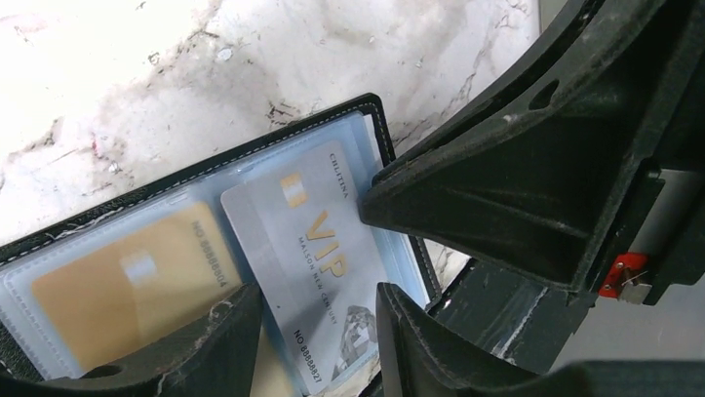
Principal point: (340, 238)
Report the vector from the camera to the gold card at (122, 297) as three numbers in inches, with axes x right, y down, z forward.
(-2.7, 0.7, 5.2)

